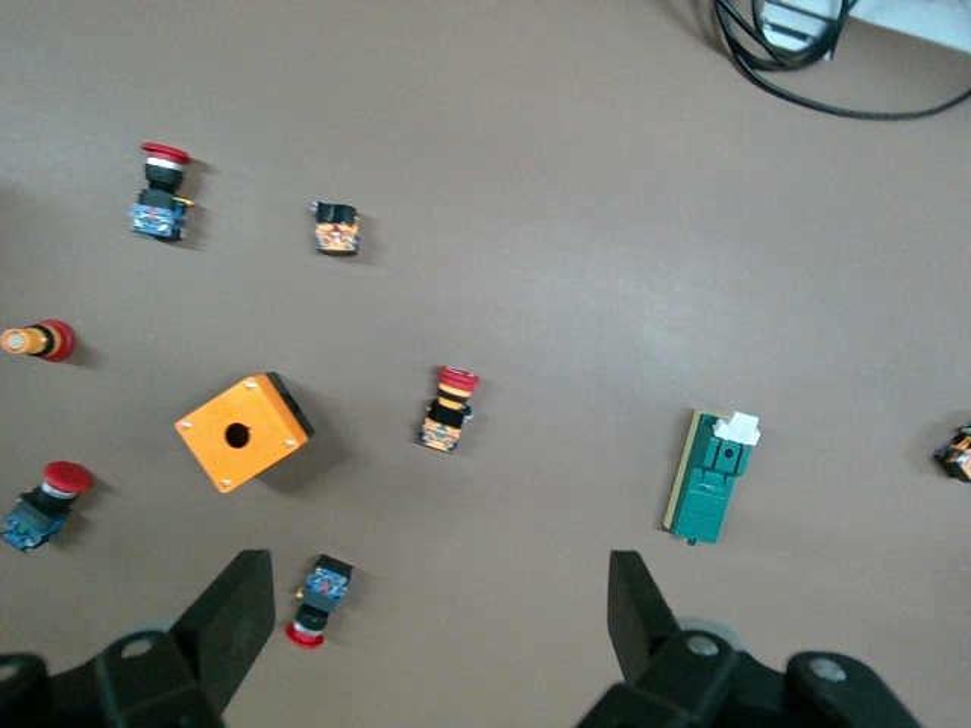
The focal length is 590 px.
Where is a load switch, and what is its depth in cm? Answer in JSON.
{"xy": [713, 480], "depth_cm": 54.9}
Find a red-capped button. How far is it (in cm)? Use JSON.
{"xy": [319, 598], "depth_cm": 54.1}
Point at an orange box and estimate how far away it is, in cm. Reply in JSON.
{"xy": [241, 433], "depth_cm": 50.3}
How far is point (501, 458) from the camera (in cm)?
56.8
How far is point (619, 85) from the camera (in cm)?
54.6
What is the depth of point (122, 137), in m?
0.526
